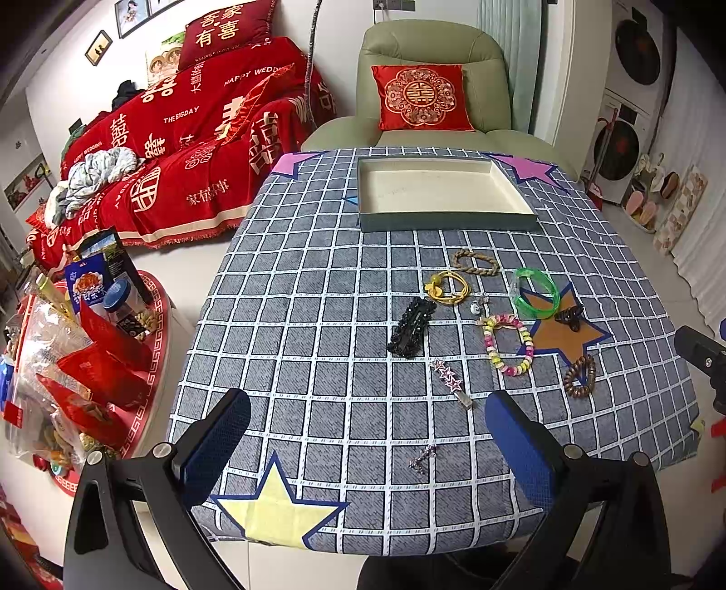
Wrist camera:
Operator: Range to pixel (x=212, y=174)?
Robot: 1000 millimetres
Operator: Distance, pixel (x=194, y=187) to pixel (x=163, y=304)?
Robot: 722 millimetres
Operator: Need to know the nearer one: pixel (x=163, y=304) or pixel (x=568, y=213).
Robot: Pixel (x=568, y=213)
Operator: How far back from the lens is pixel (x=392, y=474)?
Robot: 219 millimetres
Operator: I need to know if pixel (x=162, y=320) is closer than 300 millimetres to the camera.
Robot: No
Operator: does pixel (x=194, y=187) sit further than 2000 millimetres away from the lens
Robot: No
